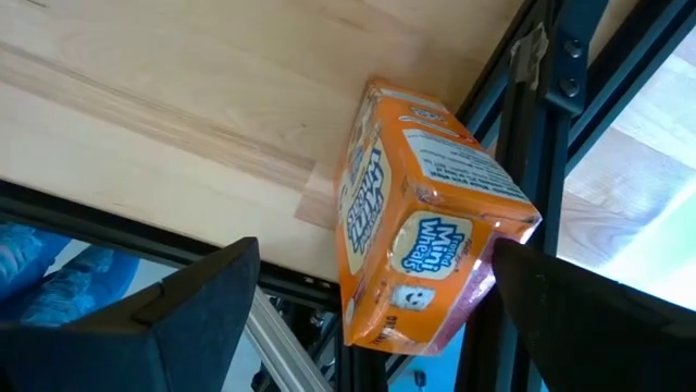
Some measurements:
Prompt: Please give the horizontal and the vertical move that line up the jaws with the orange box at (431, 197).
Response: right 1 centimeter, then up 2 centimeters

